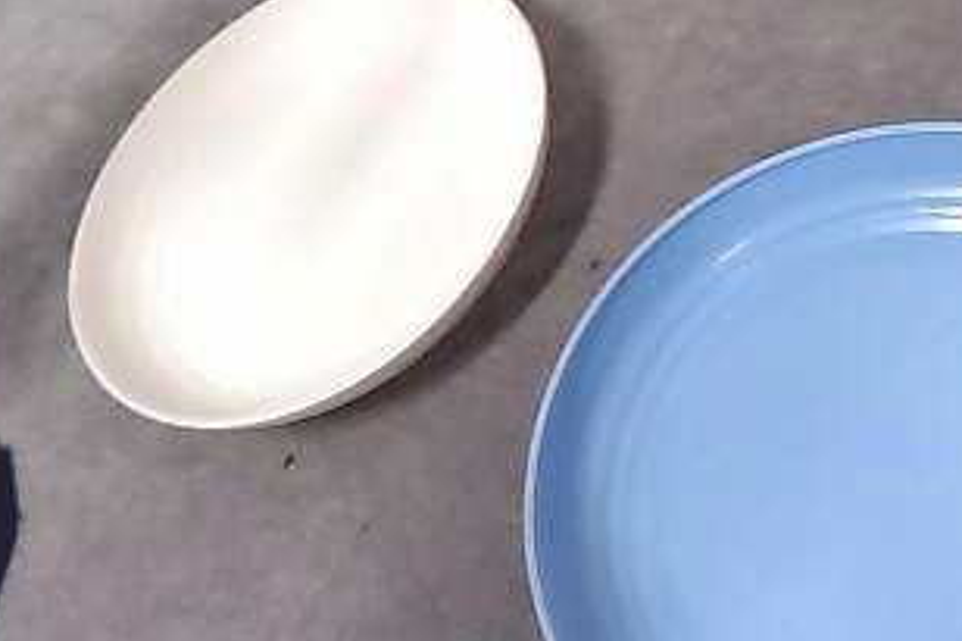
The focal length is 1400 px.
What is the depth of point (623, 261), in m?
0.415
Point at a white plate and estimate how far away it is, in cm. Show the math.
Position in the image: (313, 192)
Edge pixels: (114, 396), (510, 0)
Apparent size = sqrt((510 - 114)^2 + (396 - 0)^2) = 560 px
Real size: about 19.6 cm
Distance from the camera = focal length * real size / apparent size = 1400 * 19.6 / 560 = 49.0 cm
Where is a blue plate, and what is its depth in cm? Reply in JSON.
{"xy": [807, 620], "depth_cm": 35.9}
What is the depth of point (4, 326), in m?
0.574
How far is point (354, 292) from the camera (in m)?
0.489
